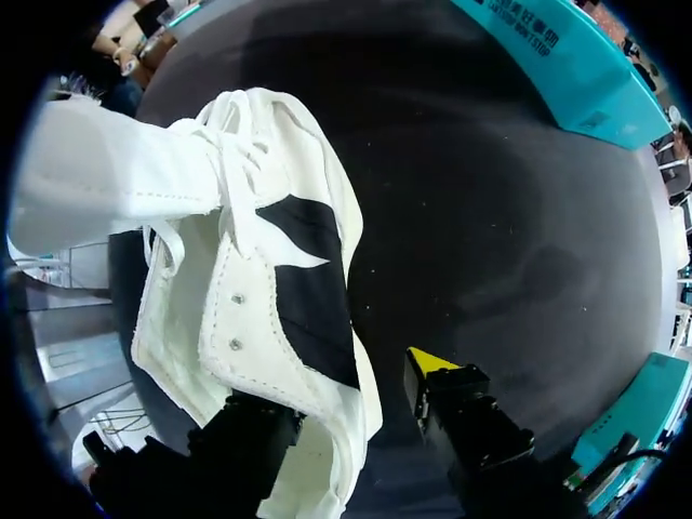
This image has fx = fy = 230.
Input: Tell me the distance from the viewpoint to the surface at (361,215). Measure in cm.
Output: Roughly 16 centimeters
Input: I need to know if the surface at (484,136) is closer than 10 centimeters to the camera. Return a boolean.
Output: False
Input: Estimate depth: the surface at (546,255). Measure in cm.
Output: Roughly 15 centimeters
